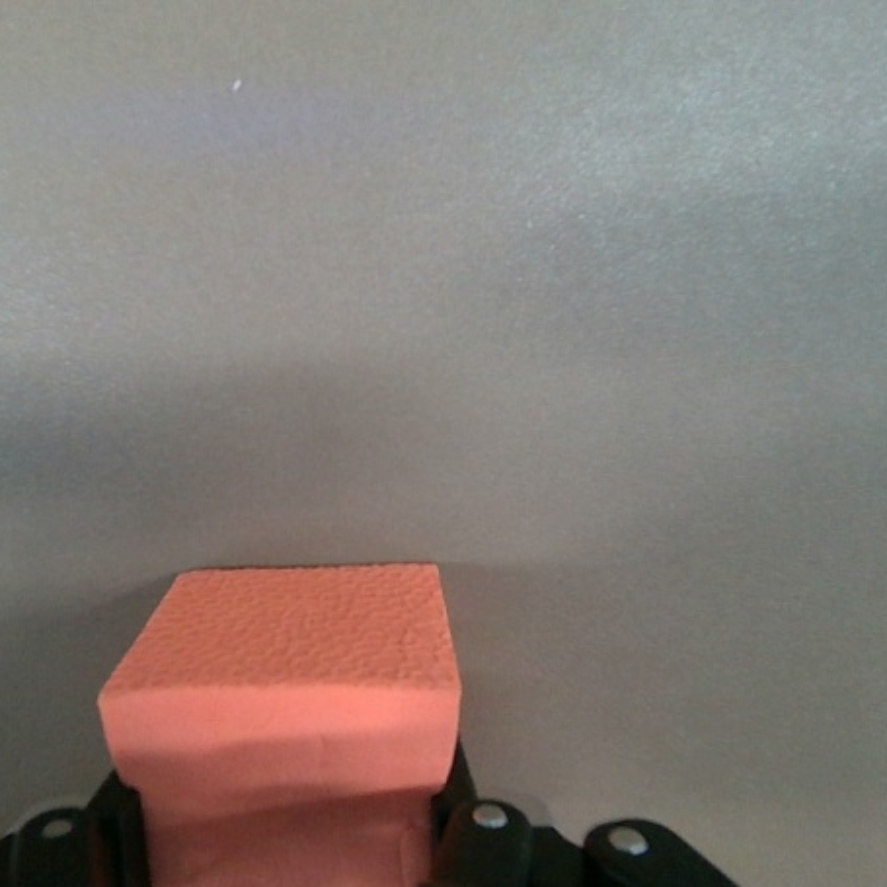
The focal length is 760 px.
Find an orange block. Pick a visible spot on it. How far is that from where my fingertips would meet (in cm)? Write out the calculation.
Where the fingertips would meet: pixel (299, 745), depth ≈ 16.4 cm
Orange block: pixel (277, 706), depth ≈ 12.0 cm
Ahead = object depth - fingertip depth = 12.0 - 16.4 = -4.4 cm
Right of the fingertips ≈ -0.1 cm
Down from the fingertips ≈ -2.2 cm
Distance = sqrt(ahead^2 + right^2 + down^2) = sqrt((-4.4)^2 + (-0.1)^2 + (-2.2)^2) = 4.9 cm
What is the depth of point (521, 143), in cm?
15.6
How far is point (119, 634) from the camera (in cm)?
18.6
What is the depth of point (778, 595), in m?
0.175
